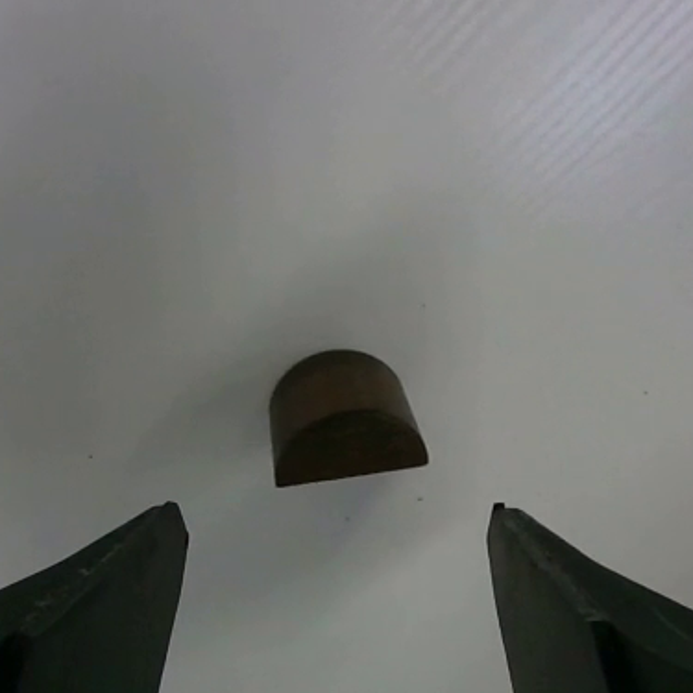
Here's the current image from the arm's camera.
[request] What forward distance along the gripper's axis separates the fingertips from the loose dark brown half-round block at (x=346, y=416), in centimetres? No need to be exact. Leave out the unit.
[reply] 2
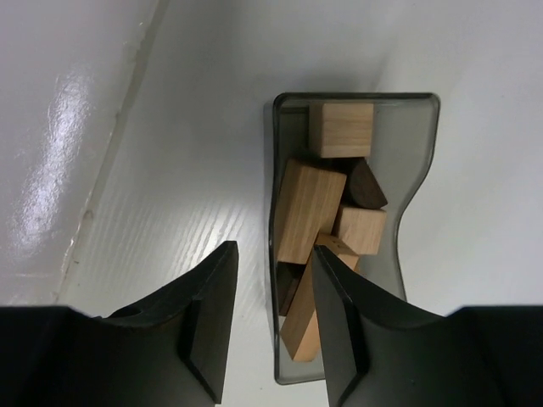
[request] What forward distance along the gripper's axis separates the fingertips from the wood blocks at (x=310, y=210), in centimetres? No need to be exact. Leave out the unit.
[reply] 5
